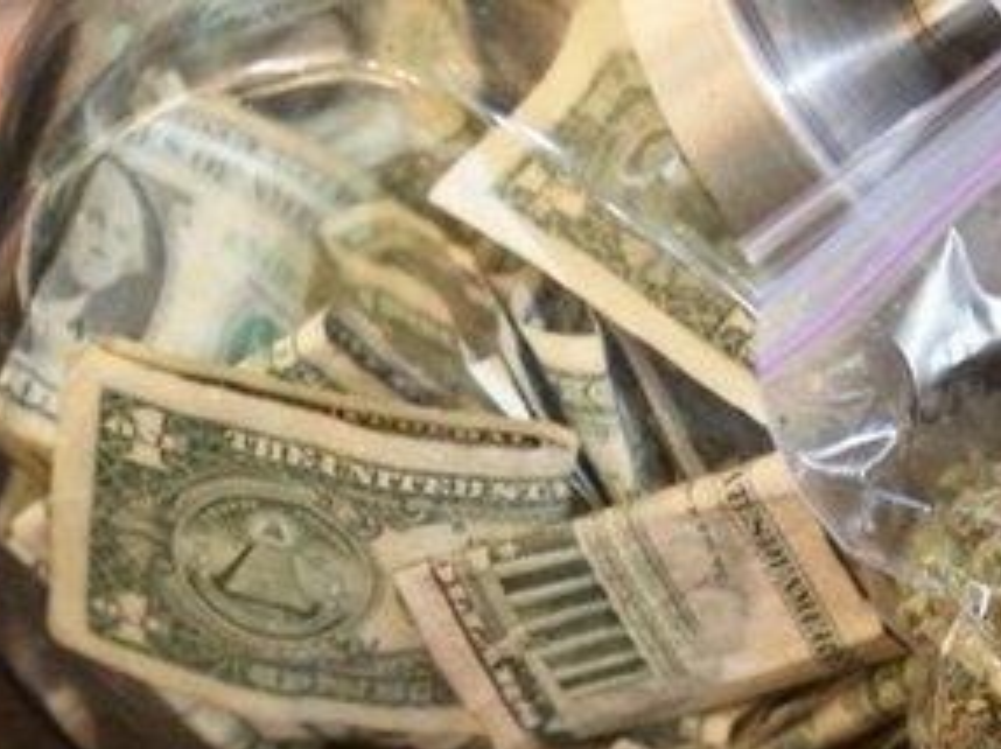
Prompt: How far into the scene is the spot at pixel (838,309), counting from the camera?
1: 18 cm
2: 32 cm
3: 10 cm
4: 55 cm
Response: 4: 55 cm

Prompt: The one dollar bill at (274,537) is how far from the camera?
1: 60 cm
2: 32 cm
Response: 1: 60 cm

Prompt: Estimate how far from the lens the spot at pixel (320,162) is.
1: 106 cm
2: 59 cm
3: 190 cm
4: 33 cm
Response: 2: 59 cm

Prompt: Need depth of the spot at pixel (649,134) from the camera.
1: 153 cm
2: 57 cm
3: 35 cm
4: 93 cm
Response: 2: 57 cm

Prompt: Find the distance between the one dollar bill at (274,537) and the spot at pixel (649,134).
1: 6 cm
2: 2 cm
3: 3 cm
4: 11 cm
Response: 4: 11 cm

Prompt: From the camera, how far is the spot at pixel (211,211)?
1: 60 cm
2: 29 cm
Response: 1: 60 cm

